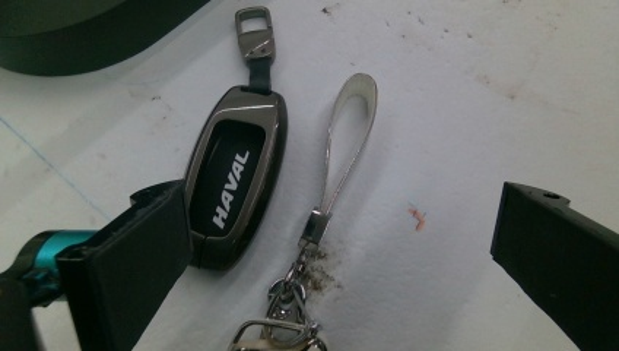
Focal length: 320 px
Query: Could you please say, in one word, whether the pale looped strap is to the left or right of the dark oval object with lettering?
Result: Right
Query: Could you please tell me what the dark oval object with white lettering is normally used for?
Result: Locking and unlocking a car
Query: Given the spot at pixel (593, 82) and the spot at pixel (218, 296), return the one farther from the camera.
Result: The farther one is the spot at pixel (593, 82).
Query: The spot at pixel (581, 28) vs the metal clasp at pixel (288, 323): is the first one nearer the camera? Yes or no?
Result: no
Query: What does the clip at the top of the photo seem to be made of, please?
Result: Shiny grey metal
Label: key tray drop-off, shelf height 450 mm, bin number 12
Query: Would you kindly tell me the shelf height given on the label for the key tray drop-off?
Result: The shelf height given on the label is 450 mm.
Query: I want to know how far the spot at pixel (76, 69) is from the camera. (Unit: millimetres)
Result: 177 mm or so.
